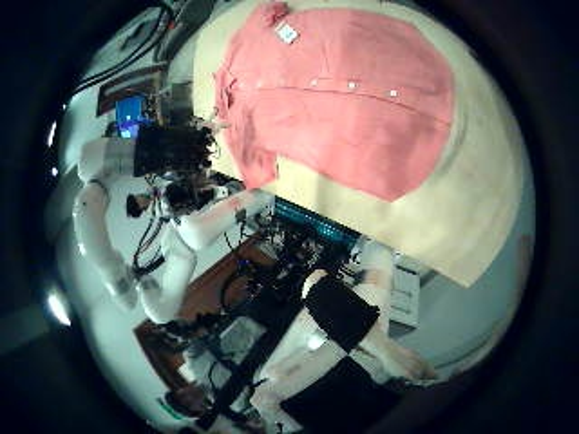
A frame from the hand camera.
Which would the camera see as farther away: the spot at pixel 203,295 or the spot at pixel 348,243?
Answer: The spot at pixel 203,295.
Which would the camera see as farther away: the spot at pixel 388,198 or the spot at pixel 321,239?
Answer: The spot at pixel 321,239.
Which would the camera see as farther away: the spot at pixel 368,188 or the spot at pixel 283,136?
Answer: The spot at pixel 283,136.
